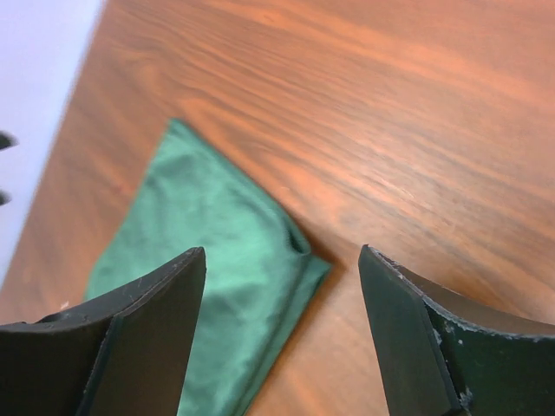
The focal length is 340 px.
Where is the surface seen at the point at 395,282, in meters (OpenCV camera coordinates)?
(0.033, 0.021, 0.101)

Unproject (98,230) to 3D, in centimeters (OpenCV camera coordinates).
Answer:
(-23.1, 2.2, 42.1)

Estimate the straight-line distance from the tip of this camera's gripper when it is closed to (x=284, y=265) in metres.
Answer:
0.100

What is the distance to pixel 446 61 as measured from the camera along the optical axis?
0.198 metres

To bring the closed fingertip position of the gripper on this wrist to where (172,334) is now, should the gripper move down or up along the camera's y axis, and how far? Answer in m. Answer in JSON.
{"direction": "down", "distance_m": 0.019}

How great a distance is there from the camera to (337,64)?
9.49 inches

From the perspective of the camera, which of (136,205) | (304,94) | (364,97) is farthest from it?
(136,205)

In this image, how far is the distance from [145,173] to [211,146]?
0.341 feet

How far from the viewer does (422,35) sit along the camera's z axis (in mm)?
207

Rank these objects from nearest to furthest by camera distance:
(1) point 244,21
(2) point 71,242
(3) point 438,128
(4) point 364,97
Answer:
(3) point 438,128, (4) point 364,97, (1) point 244,21, (2) point 71,242

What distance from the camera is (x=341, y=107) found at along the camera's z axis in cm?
23.6

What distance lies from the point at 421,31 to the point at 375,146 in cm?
7.5

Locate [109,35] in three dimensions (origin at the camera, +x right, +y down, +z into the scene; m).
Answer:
(-0.239, -0.244, 0.461)

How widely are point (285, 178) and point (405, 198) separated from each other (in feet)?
0.300

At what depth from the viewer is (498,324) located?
66 millimetres

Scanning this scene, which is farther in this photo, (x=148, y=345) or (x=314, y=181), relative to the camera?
(x=314, y=181)

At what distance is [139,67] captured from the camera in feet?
1.326

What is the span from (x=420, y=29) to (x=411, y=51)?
14 millimetres

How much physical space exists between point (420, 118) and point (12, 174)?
0.622 metres

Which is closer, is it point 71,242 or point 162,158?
point 162,158

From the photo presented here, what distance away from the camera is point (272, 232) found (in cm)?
26.0

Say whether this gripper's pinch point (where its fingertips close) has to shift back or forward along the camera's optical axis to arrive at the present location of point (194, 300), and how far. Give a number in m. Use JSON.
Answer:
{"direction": "back", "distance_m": 0.020}

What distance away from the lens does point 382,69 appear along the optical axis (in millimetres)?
221

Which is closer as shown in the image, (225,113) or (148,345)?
(148,345)

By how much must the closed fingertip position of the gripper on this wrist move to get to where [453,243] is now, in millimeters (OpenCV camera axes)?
(94, -1, 36)

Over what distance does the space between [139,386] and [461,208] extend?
0.174 meters

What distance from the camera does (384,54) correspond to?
221 millimetres
